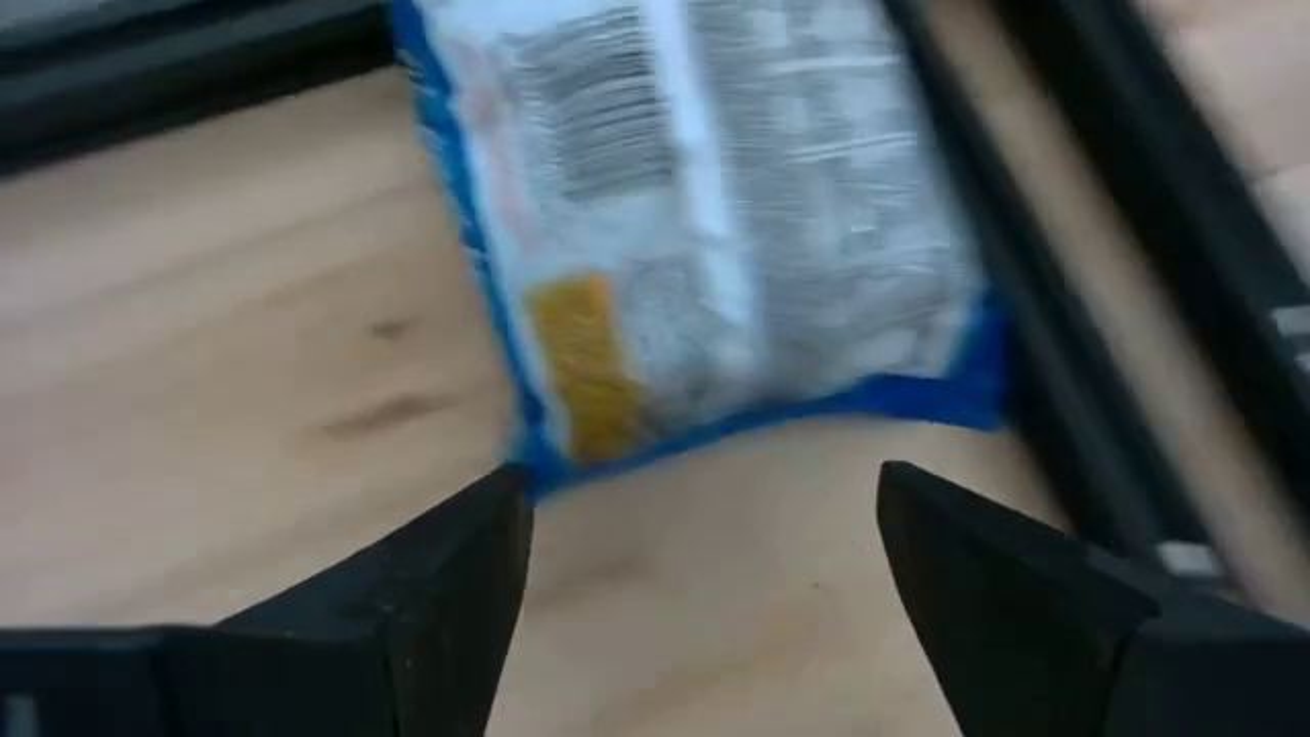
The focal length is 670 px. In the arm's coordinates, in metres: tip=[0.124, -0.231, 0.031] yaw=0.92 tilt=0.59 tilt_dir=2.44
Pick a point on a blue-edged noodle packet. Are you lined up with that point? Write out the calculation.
Blue-edged noodle packet: at (707, 213)
Where the gripper would land: (685, 499)
Gap right in the image ≈ 0.001 m
Gap up in the image ≈ 0.052 m
Image right, in the arm's axes = (cos(yaw), sin(yaw)) = (cos(0.92), sin(0.92)) = (0.606, 0.796)
Image up, in the arm's axes = (-sin(yaw), cos(yaw)) = (-0.796, 0.606)
Move = gap right × image right + gap up × image up = 0.001 × (0.606, 0.796) + 0.052 × (-0.796, 0.606) = (-0.041, 0.032) m
New position = tip + move = (0.124, -0.231) + (-0.041, 0.032) = (0.083, -0.199) m
Distance to move = √((-0.041)² + 0.032²) = 0.052 m
Lined up (within 0.02 m)? 0.052 ≥ 0.02, so no
